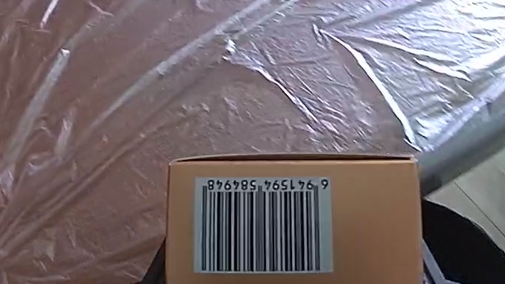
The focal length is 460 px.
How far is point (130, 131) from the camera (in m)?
0.22
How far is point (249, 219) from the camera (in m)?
0.08
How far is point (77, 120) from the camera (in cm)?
22.2
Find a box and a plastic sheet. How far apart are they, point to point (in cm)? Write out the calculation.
Box: pixel (288, 256), depth ≈ 8.2 cm
Plastic sheet: pixel (23, 81), depth ≈ 23.5 cm
Difference across the image ≈ 16.5 cm
Depth difference = 23.5 - 8.2 = 15.3 cm
Total distance = √(difference across the image² + depth difference²) = √(16.5² + 15.3²) = 22.5 cm
